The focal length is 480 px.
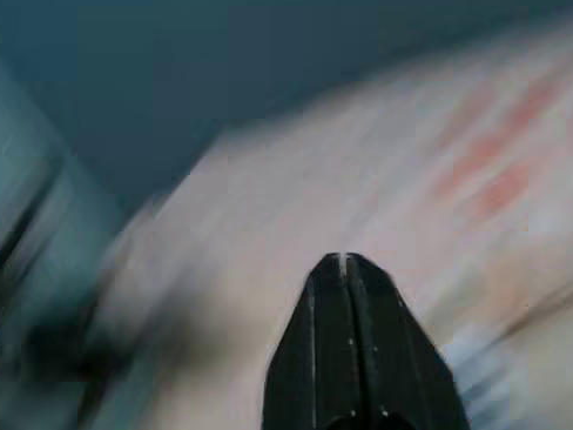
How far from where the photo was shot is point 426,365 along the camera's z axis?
2.90 inches

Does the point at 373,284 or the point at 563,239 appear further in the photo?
the point at 563,239

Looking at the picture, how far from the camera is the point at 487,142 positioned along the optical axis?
35.5 cm

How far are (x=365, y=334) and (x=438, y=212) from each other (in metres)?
0.263

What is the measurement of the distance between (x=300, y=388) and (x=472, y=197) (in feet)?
0.930

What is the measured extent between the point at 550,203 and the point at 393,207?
0.104 meters

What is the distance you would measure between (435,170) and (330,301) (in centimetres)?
28.5

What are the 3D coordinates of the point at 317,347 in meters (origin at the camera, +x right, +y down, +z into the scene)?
(0.005, 0.021, 0.077)

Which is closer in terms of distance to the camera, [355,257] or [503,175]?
[355,257]

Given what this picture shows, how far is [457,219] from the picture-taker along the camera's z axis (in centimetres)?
31.7

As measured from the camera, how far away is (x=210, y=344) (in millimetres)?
315

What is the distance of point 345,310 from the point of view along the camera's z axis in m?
0.084

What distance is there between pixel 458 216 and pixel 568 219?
0.072 meters

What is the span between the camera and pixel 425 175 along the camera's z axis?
0.347 m

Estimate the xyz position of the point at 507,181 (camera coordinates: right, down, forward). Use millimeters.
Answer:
(155, -23, 324)

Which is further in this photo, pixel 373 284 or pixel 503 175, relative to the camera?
pixel 503 175

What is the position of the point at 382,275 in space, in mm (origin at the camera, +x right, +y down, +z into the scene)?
(19, 12, 92)

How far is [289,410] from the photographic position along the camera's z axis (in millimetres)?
69

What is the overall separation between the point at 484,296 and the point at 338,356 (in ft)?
0.856

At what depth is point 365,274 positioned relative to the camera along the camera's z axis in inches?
3.62

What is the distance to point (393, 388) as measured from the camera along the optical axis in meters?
0.068
